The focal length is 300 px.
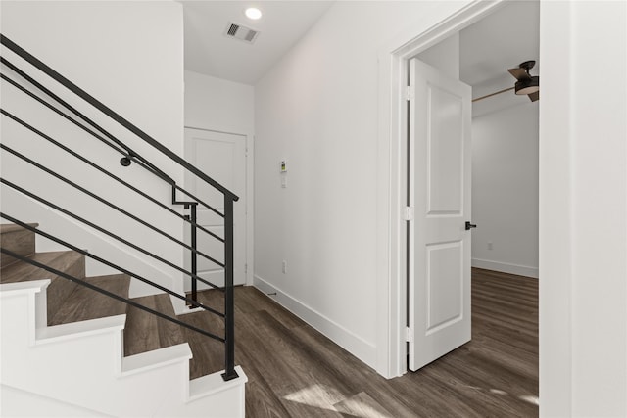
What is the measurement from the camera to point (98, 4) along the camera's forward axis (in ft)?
7.31

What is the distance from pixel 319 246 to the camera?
2.76m

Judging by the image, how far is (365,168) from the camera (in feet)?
7.12

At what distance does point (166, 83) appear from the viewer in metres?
2.43

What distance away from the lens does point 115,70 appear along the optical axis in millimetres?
2273

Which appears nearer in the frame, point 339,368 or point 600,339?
point 600,339

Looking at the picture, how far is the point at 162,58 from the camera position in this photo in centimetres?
241

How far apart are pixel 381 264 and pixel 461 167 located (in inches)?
40.8

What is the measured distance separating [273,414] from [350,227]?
130cm

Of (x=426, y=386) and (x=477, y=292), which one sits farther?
(x=477, y=292)

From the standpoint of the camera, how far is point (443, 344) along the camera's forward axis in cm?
220

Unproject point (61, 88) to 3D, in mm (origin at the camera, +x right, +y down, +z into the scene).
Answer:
(-1727, -825, 2082)

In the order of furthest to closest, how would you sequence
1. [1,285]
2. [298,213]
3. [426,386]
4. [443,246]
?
1. [298,213]
2. [443,246]
3. [426,386]
4. [1,285]

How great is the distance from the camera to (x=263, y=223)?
3.91 meters

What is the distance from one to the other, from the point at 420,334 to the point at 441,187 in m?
1.02

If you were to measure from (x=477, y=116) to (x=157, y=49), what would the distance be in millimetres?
4873

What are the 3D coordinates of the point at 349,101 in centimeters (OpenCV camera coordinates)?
(28, -83, 234)

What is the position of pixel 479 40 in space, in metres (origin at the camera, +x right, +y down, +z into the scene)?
(1.73, -1.76, 3.17)

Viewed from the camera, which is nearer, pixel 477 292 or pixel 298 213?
pixel 298 213

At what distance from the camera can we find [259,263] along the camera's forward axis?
4.01 metres

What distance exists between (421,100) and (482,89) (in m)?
3.43

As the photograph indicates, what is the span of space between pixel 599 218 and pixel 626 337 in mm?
413

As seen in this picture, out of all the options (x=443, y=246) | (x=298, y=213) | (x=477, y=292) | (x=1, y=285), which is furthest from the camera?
(x=477, y=292)
